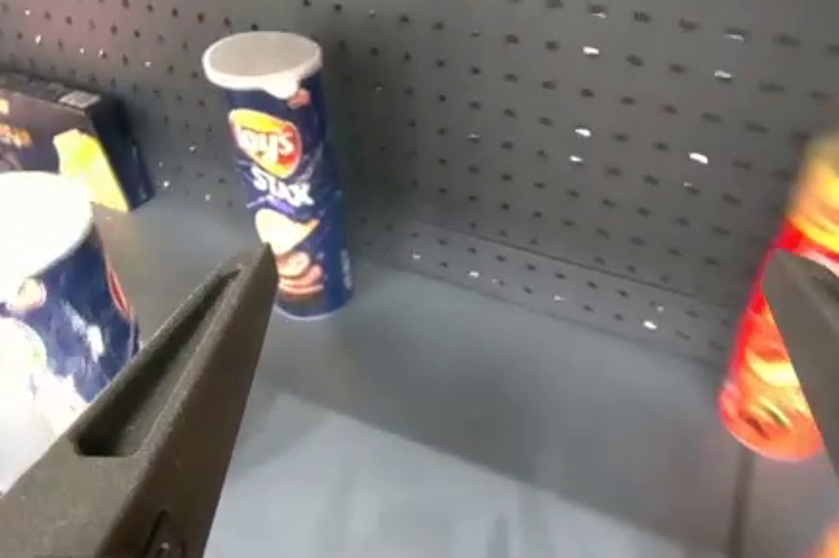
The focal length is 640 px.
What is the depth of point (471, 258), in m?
0.528
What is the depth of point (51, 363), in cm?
28.3
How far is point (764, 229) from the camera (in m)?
0.405
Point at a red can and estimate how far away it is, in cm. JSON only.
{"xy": [768, 376], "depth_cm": 39.3}
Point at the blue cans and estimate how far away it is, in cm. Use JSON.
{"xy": [281, 169], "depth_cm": 41.6}
